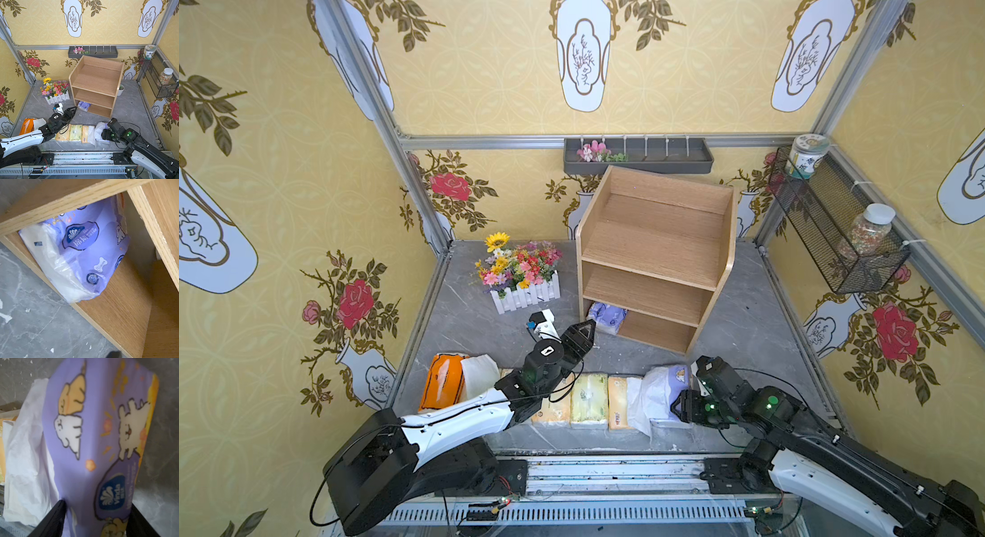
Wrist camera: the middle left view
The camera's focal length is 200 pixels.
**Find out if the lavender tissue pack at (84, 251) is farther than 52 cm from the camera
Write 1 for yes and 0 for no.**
0

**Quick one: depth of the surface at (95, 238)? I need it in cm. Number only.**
23.8

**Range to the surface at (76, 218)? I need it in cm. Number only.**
25.0

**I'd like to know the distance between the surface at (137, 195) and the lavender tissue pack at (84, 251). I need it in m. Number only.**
0.113

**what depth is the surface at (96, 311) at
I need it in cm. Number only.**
30.6

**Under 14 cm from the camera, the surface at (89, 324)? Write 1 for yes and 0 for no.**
0

